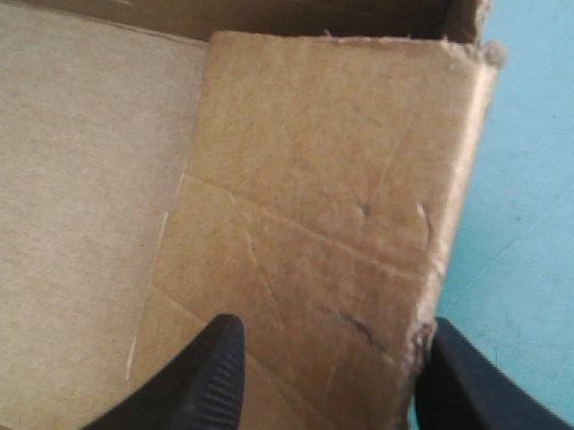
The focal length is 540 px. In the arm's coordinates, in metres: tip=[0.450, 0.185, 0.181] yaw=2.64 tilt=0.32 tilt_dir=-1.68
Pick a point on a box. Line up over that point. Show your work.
Box: at (272, 180)
Going straight down, the gripper lands at: (329, 355)
Offset right in the picture: about -0.019 m
Offset up in the picture: about 0.039 m
Picture right, in the arm's axes = (cos(yaw), sin(yaw)) = (cos(2.64), sin(2.64)) = (-0.877, 0.481)
Picture up, in the arm's axes = (-sin(yaw), cos(yaw)) = (-0.481, -0.877)
Move = offset right * picture right + offset up * picture up = -0.019 * (-0.877, 0.481) + 0.039 * (-0.481, -0.877) = (-0.002, -0.043) m
New position = tip + move = (0.450, 0.185) + (-0.002, -0.043) = (0.448, 0.142) m
Distance to move = sqrt((-0.002)^2 + (-0.043)^2) = 0.043 m
Lined up before moving (within 0.02 m)? 0.043 >= 0.02, so no
